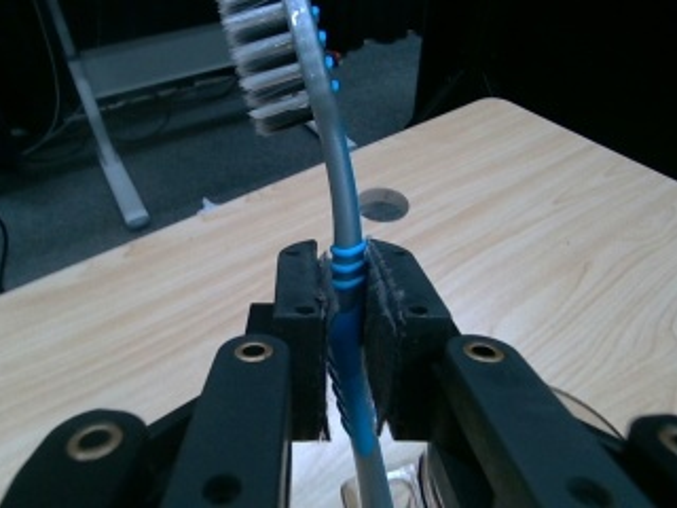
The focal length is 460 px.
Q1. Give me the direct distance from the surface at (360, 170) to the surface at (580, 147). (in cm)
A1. 23.7 centimetres

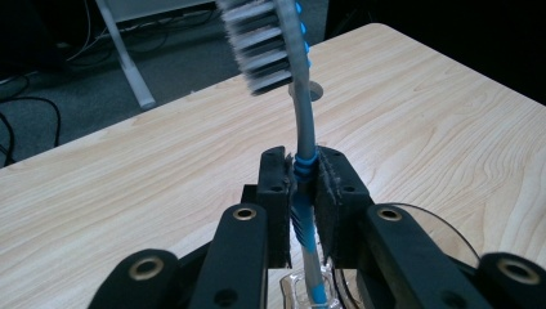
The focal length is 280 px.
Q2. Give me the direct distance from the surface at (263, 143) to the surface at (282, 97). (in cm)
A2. 8.8 centimetres

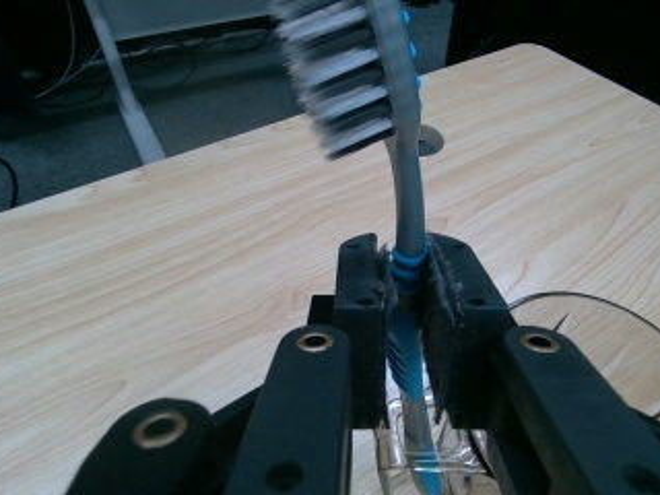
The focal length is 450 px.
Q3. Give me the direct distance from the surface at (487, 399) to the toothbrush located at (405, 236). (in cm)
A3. 3.6 centimetres

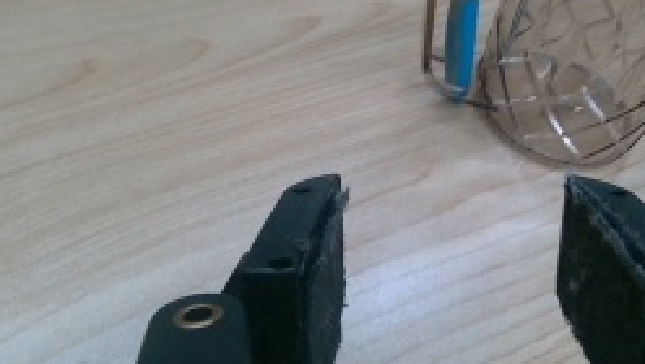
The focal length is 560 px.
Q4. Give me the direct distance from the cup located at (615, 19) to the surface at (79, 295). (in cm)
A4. 17.2 centimetres

